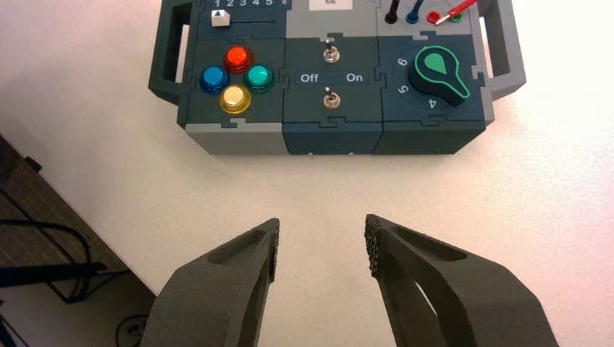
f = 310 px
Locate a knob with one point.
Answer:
(438, 74)
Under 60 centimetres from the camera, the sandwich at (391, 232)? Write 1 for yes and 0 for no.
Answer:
not visible
